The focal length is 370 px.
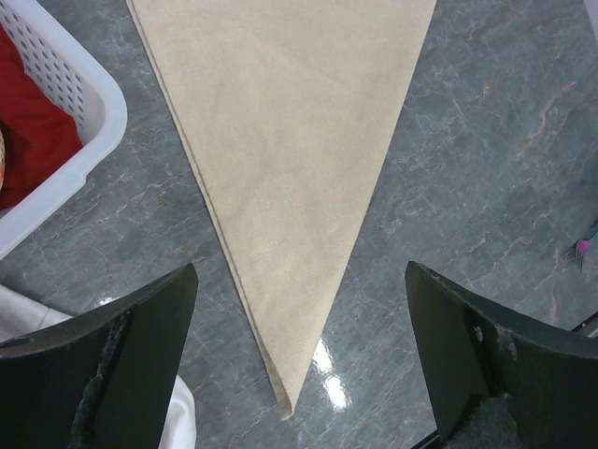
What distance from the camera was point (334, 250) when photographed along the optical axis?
1.332 ft

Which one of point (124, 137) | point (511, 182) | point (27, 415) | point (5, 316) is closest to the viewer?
point (27, 415)

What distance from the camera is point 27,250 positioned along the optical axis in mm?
311

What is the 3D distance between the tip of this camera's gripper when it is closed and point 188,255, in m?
0.234

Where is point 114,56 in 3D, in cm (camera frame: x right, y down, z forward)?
(-18.0, -16.1, 34.5)

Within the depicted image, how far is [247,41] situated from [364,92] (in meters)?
0.146

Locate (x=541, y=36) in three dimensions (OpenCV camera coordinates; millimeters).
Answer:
(359, -287, 548)

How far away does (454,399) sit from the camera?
0.101 meters

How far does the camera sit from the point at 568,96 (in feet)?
1.831

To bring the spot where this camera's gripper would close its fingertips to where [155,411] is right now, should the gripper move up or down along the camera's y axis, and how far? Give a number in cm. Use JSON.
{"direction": "down", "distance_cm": 3.7}

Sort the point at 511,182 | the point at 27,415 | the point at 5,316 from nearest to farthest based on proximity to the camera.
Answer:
the point at 27,415 < the point at 5,316 < the point at 511,182

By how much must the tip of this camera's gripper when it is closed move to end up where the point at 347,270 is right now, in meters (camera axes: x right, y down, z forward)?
(0.050, 0.032, 0.261)

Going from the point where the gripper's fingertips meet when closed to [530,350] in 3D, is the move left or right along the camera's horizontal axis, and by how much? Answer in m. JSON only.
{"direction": "right", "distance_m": 0.044}

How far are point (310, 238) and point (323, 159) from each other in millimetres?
89

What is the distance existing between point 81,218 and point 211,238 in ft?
0.380

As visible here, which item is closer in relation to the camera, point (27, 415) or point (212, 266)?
point (27, 415)

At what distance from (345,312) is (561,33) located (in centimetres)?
55.3

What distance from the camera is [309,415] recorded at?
15.15 inches

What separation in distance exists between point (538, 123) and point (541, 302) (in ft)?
0.847

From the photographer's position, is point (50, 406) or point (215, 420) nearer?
point (50, 406)

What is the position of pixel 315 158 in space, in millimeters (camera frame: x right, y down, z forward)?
(12, -74, 407)

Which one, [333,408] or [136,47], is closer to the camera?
[136,47]

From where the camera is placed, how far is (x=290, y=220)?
0.392 m

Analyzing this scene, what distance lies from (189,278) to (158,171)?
24.2 cm

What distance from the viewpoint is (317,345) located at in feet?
1.287

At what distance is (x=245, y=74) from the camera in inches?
15.21

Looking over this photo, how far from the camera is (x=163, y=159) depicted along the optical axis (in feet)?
1.160
